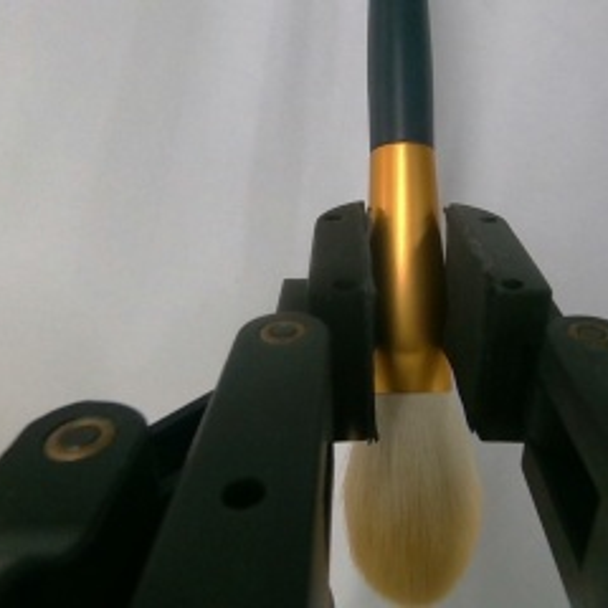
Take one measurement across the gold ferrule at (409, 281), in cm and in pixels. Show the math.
Physical size ≈ 4.6 cm
Endpoints: (406, 142), (413, 391)
Size in pixels = √((413 - 406)² + (391 - 142)²) = 249 px
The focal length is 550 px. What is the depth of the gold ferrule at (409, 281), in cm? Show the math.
Distance from the camera = focal length × physical size / size in pixels = 550 × 4.6 / 249 = 10.2 cm
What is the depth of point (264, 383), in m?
0.069
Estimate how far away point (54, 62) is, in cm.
17.0
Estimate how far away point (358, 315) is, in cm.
8.4
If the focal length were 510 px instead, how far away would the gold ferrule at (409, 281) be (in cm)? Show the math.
Distance from the camera = focal length × physical size / size in pixels = 510 × 4.6 / 249 = 9.4 cm
